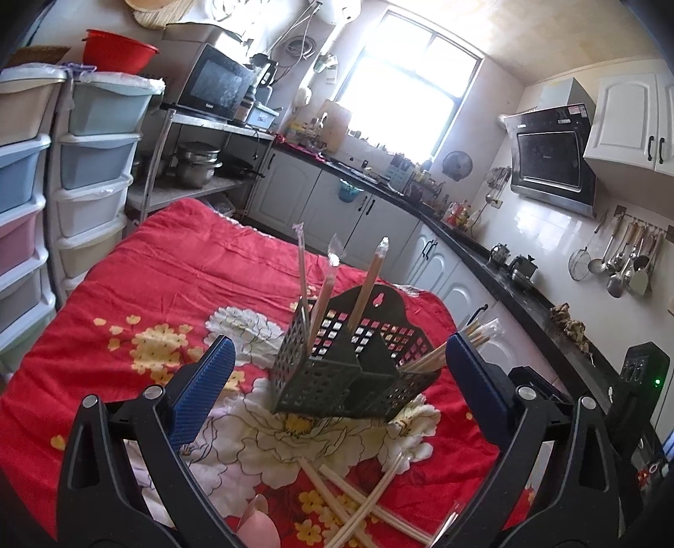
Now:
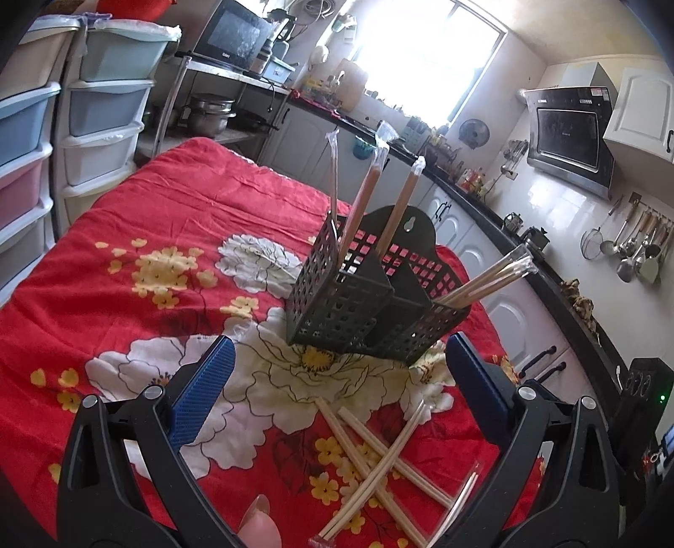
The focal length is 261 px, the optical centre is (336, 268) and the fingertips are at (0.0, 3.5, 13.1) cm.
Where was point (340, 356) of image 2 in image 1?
[320, 421]
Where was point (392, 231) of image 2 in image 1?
[361, 310]
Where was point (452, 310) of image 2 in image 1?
[422, 374]
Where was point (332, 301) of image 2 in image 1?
[307, 379]
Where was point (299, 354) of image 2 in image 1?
[282, 421]
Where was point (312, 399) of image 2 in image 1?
[295, 459]
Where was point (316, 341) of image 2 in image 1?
[297, 408]
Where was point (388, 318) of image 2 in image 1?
[361, 387]
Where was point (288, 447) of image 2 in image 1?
[275, 500]
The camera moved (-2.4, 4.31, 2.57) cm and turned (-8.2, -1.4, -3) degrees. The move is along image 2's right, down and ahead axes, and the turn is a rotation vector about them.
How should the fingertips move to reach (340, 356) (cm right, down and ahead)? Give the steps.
Match in image 1: (320, 421)
Lens distortion: too large to triangulate
Estimated depth ≈ 25.6 cm
Right of the camera ≈ 0.4 cm
Down from the camera ≈ 9.0 cm
Offset = (right, down, depth) - fingertips = (0.4, 9.0, 25.6) - (0.0, 3.5, 13.1) = (0.4, 5.5, 12.5) cm
Between the fingers? no
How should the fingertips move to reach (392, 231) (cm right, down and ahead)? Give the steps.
Match in image 1: (361, 310)
Lens distortion: small
Corrected for the turn = (361, 310) rotated by (8.2, 1.4, 3) degrees = (366, 274)
Parallax in y = 274 - 231 = 43 px
Pixels from centre = 274 - 268 = 6 px
Depth = (focal length × move down - pixels from centre × move ahead) / parallax = (261 × 4.31 - 6 × 2.57) / 43 = (1124.91 - 15.42) / 43 = 1109.49 / 43 = 25.8 cm
Right of the camera ≈ 5.7 cm
Down from the camera ≈ -3.8 cm
Offset = (right, down, depth) - fingertips = (5.7, -3.8, 25.8) - (0.0, 3.5, 13.1) = (5.7, -7.3, 12.7) cm
Between the fingers? no
